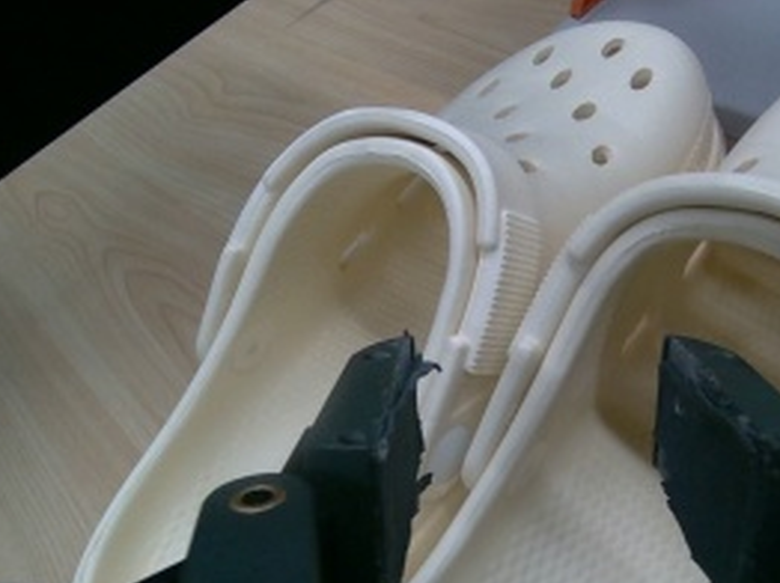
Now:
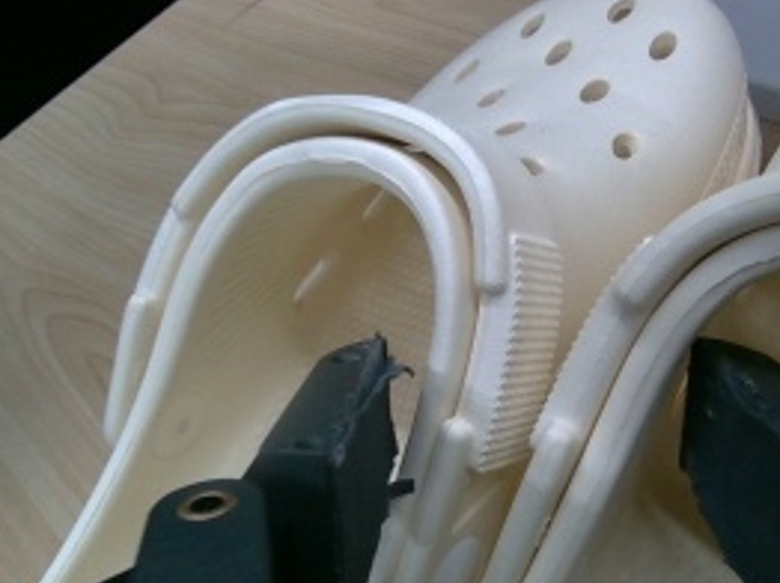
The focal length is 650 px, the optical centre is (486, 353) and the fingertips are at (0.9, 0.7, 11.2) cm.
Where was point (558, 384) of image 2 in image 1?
[528, 313]
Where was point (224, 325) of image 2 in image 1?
[290, 274]
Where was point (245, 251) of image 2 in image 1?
[310, 217]
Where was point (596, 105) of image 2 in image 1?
[585, 122]
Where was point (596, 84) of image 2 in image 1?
[586, 106]
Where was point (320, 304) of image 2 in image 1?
[359, 267]
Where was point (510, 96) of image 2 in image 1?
[519, 111]
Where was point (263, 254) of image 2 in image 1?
[322, 221]
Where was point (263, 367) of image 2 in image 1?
[313, 311]
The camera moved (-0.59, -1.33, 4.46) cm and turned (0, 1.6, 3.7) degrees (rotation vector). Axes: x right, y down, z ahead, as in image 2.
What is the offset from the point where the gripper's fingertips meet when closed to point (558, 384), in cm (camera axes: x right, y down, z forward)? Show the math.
Match in image 1: (528, 313)
Lens distortion: small
Corrected for the turn = (528, 313) rotated by (0, -1.6, -3.7) degrees = (507, 311)
Disparity in y = 311 - 384 = -73 px
Pixels from centre = 311 - 353 = -42 px
Depth = (focal length · move down - pixels from centre · move ahead) / disparity = (650 · (-1.33) - (-42) · 4.46) / (-73) = (-864.5 - (-187.32)) / (-73) = -677.18 / (-73) = 9.3 cm
Right of the camera = (x - centre x) · depth / focal length = (558 - 486) · 9.3 / 650 = 1.0 cm
Down from the camera = (y - centre y) · depth / focal length = (384 - 353) · 9.3 / 650 = 0.4 cm
From the fingertips = (right, down, depth) - fingertips = (1.0, 0.4, 9.3) - (0.9, 0.7, 11.2) = (0.1, -0.3, -1.9) cm
Between the fingers? yes
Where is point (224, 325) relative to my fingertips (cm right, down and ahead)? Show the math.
Match in image 1: (290, 274)
Lens distortion: small
Corrected for the turn = (290, 274) rotated by (0, -1.6, -3.7) degrees = (265, 287)
Disparity in x = 265 - 224 = 41 px
Pixels from centre = 265 - 486 = -221 px
Depth = (focal length · move right - pixels from centre · move ahead) / disparity = (650 · (-0.59) - (-221) · 4.46) / 41 = (-383.5 - (-985.66)) / 41 = 602.16 / 41 = 14.7 cm
Right of the camera = (x - centre x) · depth / focal length = (224 - 486) · 14.7 / 650 = -5.9 cm
Down from the camera = (y - centre y) · depth / focal length = (325 - 353) · 14.7 / 650 = -0.6 cm
From the fingertips = (right, down, depth) - fingertips = (-5.9, -0.6, 14.7) - (0.9, 0.7, 11.2) = (-6.8, -1.3, 3.5) cm
Between the fingers? no
